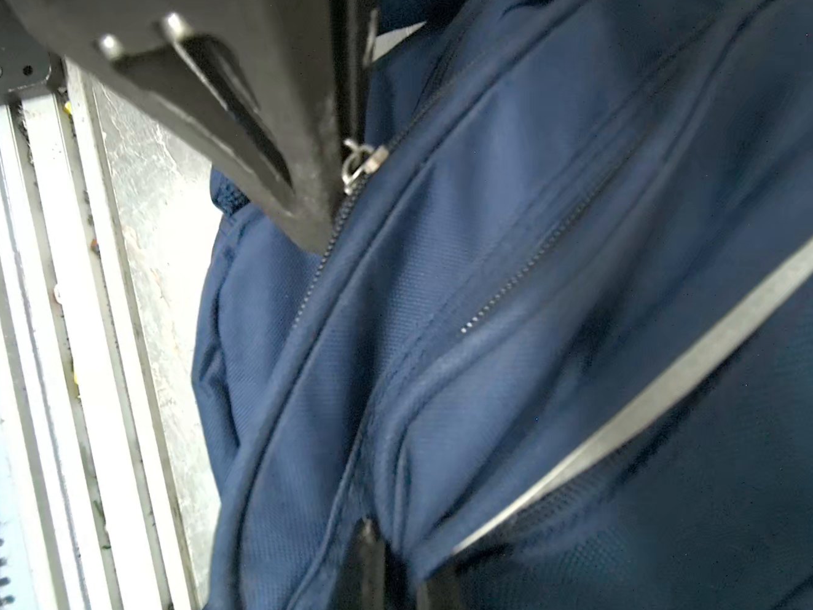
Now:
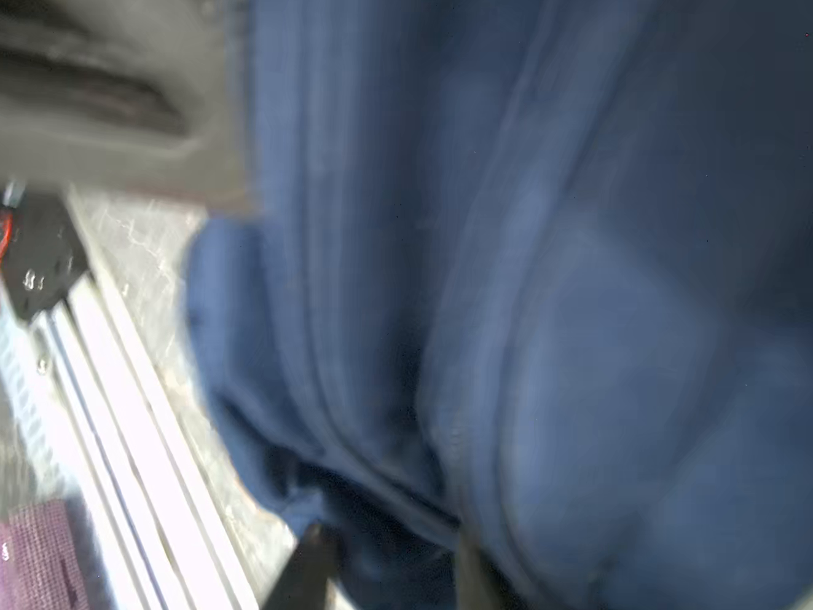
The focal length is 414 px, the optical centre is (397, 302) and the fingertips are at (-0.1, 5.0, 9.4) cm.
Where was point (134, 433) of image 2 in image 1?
[67, 268]
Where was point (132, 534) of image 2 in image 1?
[33, 358]
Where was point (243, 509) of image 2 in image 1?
[171, 369]
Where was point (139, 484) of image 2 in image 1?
[55, 317]
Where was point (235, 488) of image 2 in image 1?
[169, 351]
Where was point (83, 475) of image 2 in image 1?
out of view
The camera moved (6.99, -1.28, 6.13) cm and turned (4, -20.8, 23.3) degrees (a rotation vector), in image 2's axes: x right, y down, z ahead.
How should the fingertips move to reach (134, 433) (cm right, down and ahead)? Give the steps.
Match in image 1: (67, 268)
Lens distortion: small
Corrected for the turn = (67, 268) rotated by (-4, 20.8, -23.3) degrees = (276, 383)
Shift in x = 276 - 134 = 142 px
Pixels from centre = 276 - 397 = -121 px
Depth = (focal length · move right - pixels from centre · move ahead) / shift = (414 · 6.99 - (-121) · 6.13) / 142 = (2893.86 - (-741.73)) / 142 = 3635.59 / 142 = 25.6 cm
Right of the camera ≈ -16.2 cm
Down from the camera ≈ 7.6 cm
From the fingertips = (right, down, depth) - fingertips = (-16.2, 7.6, 25.6) - (-0.1, 5.0, 9.4) = (-16.1, 2.6, 16.2) cm
Between the fingers? no
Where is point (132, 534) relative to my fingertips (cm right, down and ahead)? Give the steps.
Match in image 1: (33, 358)
Lens distortion: small
Corrected for the turn = (33, 358) rotated by (-4, 20.8, -23.3) degrees = (279, 463)
Shift in x = 279 - 132 = 147 px
Pixels from centre = 279 - 397 = -118 px
Depth = (focal length · move right - pixels from centre · move ahead) / shift = (414 · 6.99 - (-118) · 6.13) / 147 = (2893.86 - (-723.34)) / 147 = 3617.2 / 147 = 24.6 cm
Right of the camera ≈ -15.7 cm
Down from the camera ≈ 12.9 cm
From the fingertips = (right, down, depth) - fingertips = (-15.7, 12.9, 24.6) - (-0.1, 5.0, 9.4) = (-15.6, 7.9, 15.2) cm
Between the fingers? no
